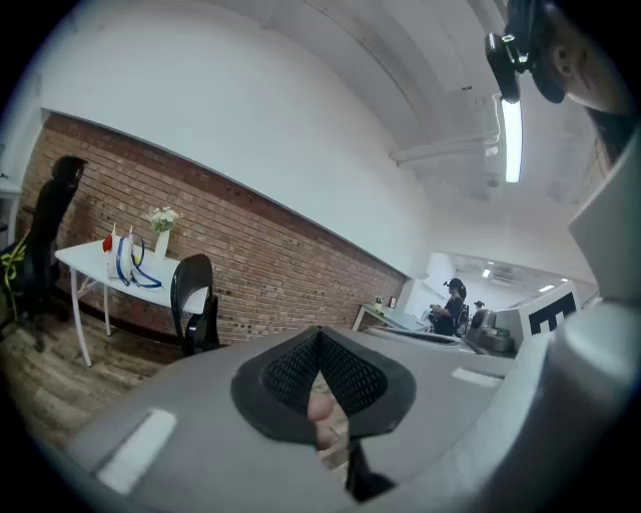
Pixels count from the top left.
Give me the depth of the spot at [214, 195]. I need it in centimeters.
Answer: 92 centimeters
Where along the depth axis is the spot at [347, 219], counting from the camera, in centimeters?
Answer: 147 centimeters
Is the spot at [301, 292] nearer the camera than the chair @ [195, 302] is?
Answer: no
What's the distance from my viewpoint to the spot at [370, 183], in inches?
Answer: 62 inches
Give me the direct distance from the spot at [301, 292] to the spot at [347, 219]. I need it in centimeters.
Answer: 85 centimeters
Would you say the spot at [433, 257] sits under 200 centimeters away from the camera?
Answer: no
